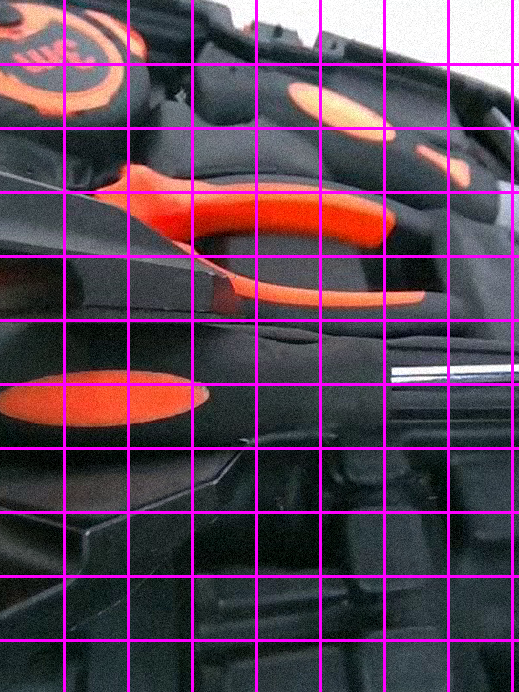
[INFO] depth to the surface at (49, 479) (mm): 69
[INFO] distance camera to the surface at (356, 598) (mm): 98
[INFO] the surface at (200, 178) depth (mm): 135
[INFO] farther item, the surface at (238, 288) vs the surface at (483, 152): surface at (483, 152)
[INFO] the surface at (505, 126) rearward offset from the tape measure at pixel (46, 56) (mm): 60
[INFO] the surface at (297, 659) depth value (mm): 91
